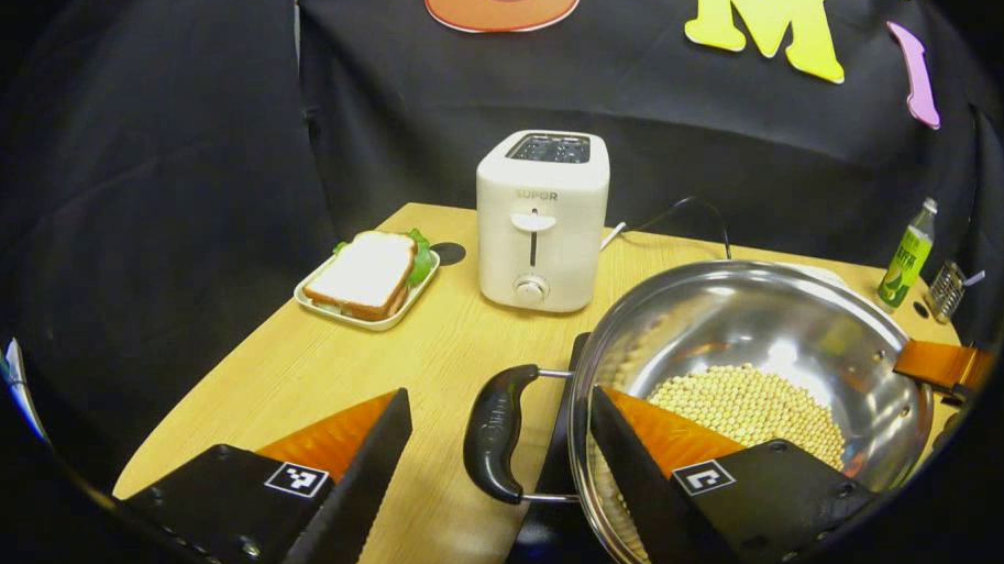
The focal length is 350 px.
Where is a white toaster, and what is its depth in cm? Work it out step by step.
Location: (541, 175)
Edges: (477, 216), (604, 224)
Apparent size = √((604 − 477)² + (224 − 216)²) = 127 px
Physical size ≈ 11.2 cm
Distance from the camera = focal length × physical size / apparent size = 350 × 11.2 / 127 = 30.9 cm
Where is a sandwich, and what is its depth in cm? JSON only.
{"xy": [381, 266], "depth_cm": 35.5}
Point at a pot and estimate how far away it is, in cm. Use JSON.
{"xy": [723, 310], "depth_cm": 22.0}
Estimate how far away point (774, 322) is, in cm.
21.3
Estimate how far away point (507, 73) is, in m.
0.534
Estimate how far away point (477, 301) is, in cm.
36.6
